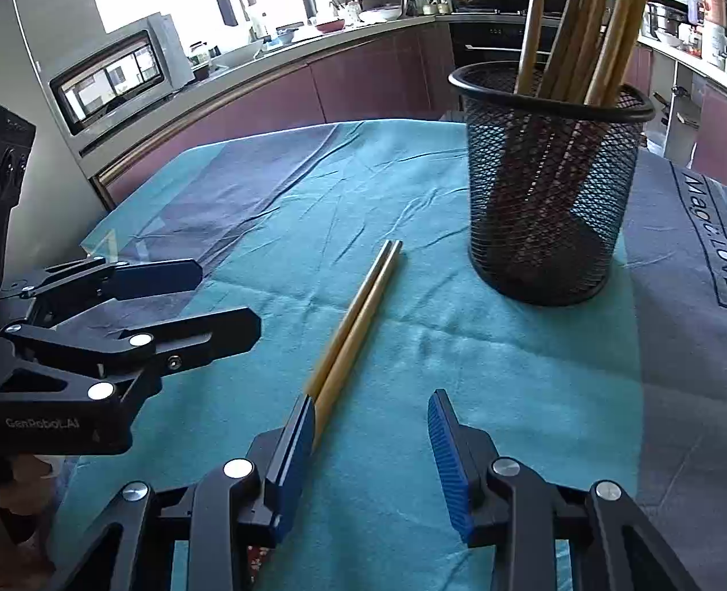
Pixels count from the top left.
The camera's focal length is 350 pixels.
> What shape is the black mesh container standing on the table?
Round, like a cylinder
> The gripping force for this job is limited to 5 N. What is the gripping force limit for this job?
5 N
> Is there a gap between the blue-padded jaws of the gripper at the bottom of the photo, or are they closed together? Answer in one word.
Gap
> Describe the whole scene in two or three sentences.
Black gripper jaws reach over a table covered with a wrinkled teal and grey-purple cloth, where a pair of wooden chopsticks lies near a black mesh holder with more sticks in it. Another black gripper is visible on the left. Behind the table is a kitchen with a curved counter, dark reddish cabinets and a microwave.
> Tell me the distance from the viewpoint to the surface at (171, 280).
180 mm
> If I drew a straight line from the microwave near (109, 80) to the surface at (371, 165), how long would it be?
789 mm
